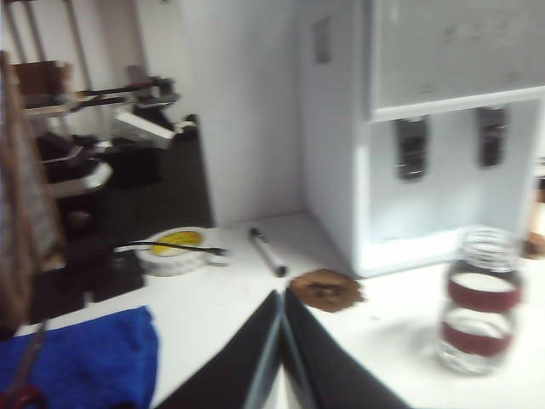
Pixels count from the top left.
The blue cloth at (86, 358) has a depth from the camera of 43 cm.
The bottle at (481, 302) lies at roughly 33 cm from the camera.
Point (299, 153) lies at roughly 75 cm from the camera.
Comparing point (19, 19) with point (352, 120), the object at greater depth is point (19, 19).
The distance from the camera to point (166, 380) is 43 cm.
